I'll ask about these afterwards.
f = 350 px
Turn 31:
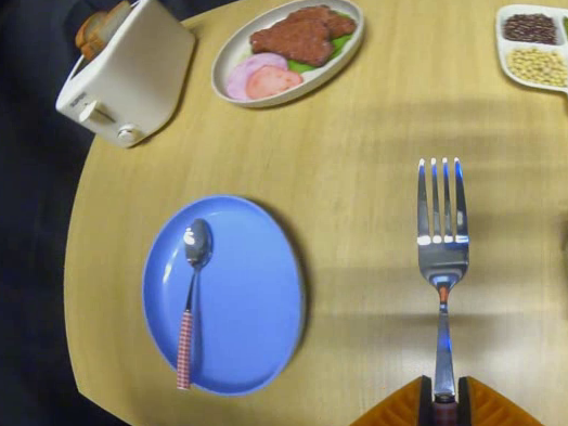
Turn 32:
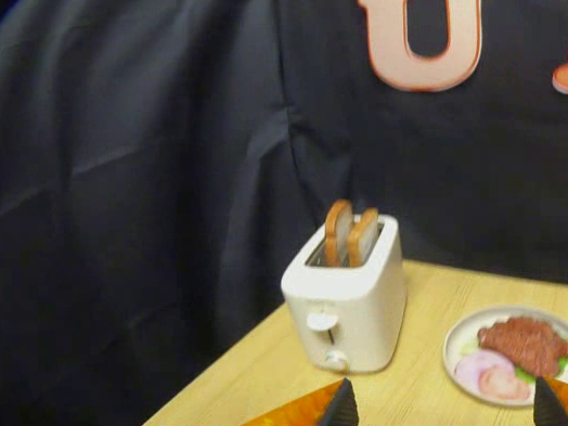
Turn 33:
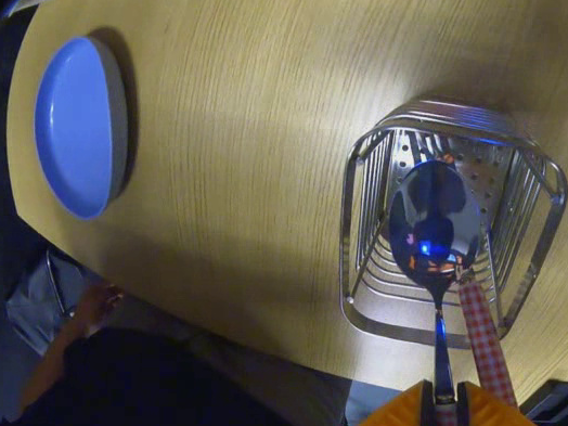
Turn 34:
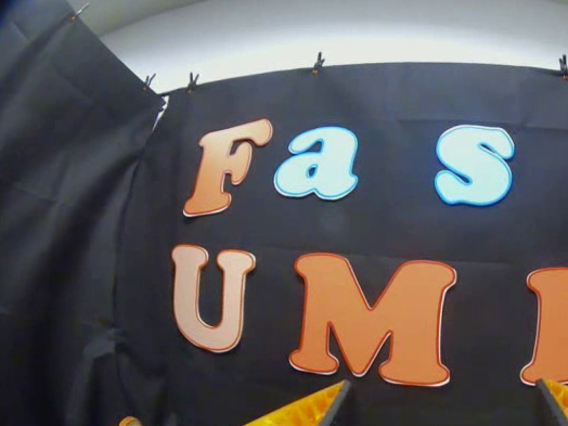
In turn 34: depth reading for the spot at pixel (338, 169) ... 86 cm
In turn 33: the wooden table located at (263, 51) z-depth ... 22 cm
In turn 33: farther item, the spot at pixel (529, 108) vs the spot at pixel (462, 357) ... the spot at pixel (462, 357)
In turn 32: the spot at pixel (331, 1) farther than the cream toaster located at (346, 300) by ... 34 cm
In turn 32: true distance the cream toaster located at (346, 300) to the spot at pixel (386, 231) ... 17 cm
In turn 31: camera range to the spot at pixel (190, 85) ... 52 cm
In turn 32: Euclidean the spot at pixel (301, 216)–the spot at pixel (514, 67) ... 70 cm
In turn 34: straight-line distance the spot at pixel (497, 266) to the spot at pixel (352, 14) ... 130 cm
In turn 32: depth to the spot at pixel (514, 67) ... 49 cm
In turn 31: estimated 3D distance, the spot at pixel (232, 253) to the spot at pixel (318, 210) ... 10 cm
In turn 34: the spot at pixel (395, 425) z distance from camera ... 60 cm
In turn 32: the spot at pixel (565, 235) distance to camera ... 52 cm
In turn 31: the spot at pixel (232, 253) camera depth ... 37 cm
